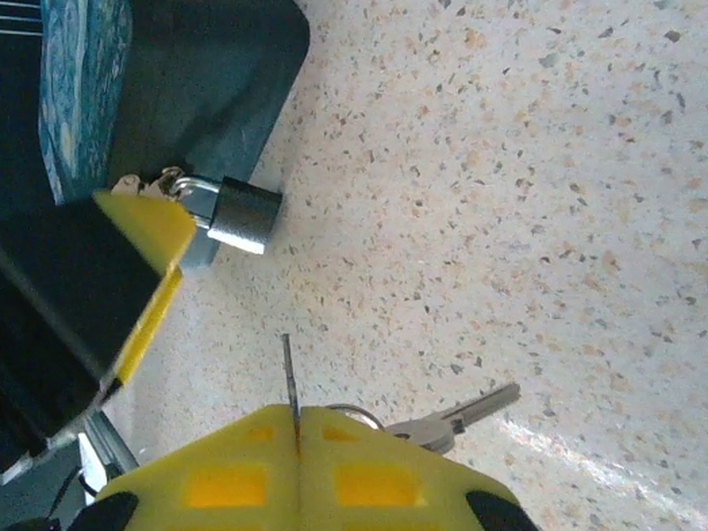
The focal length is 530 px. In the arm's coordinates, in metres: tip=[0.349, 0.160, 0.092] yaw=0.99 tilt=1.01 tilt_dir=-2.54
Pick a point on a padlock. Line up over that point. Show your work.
Padlock: pixel (239, 216)
Spot straight below the gripper: (560, 342)
Gap right in the picture ≈ -0.135 m
Gap up in the picture ≈ 0.025 m
Picture right, in the arm's axes = (cos(yaw), sin(yaw)) = (cos(0.99), sin(0.99)) = (0.549, 0.836)
Picture up, in the arm's axes = (-sin(yaw), cos(yaw)) = (-0.836, 0.549)
Move = gap right · picture right + gap up · picture up = -0.135 · (0.549, 0.836) + 0.025 · (-0.836, 0.549) = (-0.095, -0.099) m
New position = tip + move = (0.349, 0.160) + (-0.095, -0.099) = (0.254, 0.061) m
Length of the move = √((-0.095)² + (-0.099)²) = 0.137 m
Lined up before moving (within 0.02 m)? 0.137 ≥ 0.02, so no
